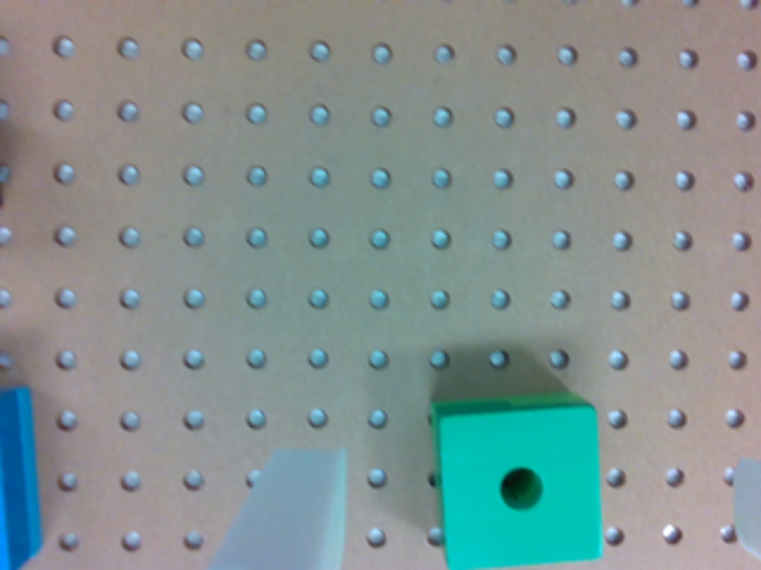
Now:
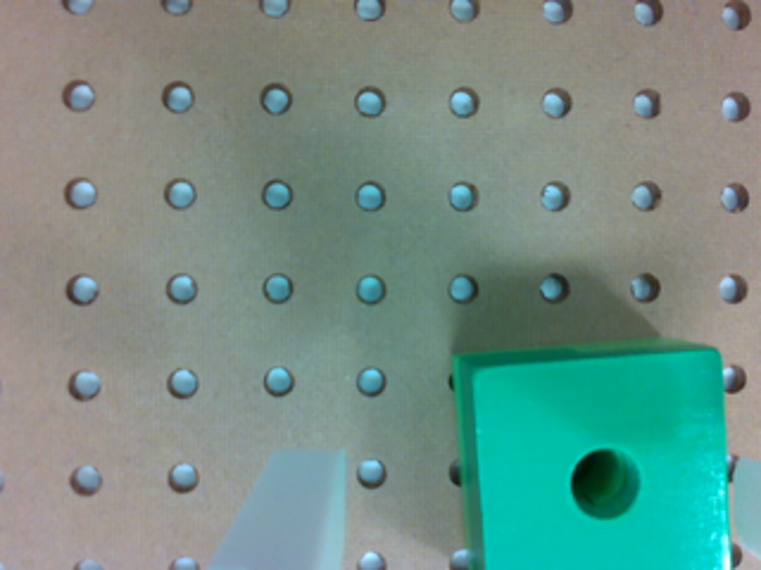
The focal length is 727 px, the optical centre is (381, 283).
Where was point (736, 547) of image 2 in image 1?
[618, 530]
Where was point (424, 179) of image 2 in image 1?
[414, 288]
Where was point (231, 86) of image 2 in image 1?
[290, 229]
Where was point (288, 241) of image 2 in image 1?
[325, 327]
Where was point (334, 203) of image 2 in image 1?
[355, 303]
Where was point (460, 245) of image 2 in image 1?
[437, 331]
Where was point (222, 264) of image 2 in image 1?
[282, 343]
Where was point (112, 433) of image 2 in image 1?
[211, 451]
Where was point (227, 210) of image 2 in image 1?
[286, 308]
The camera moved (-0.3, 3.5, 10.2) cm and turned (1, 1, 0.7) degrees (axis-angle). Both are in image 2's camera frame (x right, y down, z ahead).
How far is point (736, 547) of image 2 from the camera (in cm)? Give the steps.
Same point in image 1: (618, 530)
Lens distortion: small
Without the rotation = (618, 530) rotated by (-1, -1, -0.7) degrees = (608, 540)
Parallax in x = 608 - 736 = -128 px
Pixels from centre = 608 - 381 = 227 px
Depth = (focal length * move right - pixels from centre * move ahead) / parallax = (727 * (-0.3) - 227 * 10.2) / (-128) = (-218.1 - 2315.4) / (-128) = -2533.5 / (-128) = 19.8 cm
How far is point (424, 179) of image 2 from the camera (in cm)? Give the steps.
Same point in image 1: (414, 288)
Lens distortion: small
Without the rotation = (414, 288) rotated by (-1, -1, -0.7) degrees = (401, 300)
Parallax in y = 300 - 179 = 121 px
Pixels from centre = 300 - 283 = 17 px
Depth = (focal length * move down - pixels from centre * move ahead) / parallax = (727 * 3.5 - 17 * 10.2) / 121 = (2544.5 - 173.4) / 121 = 2371.1 / 121 = 19.6 cm
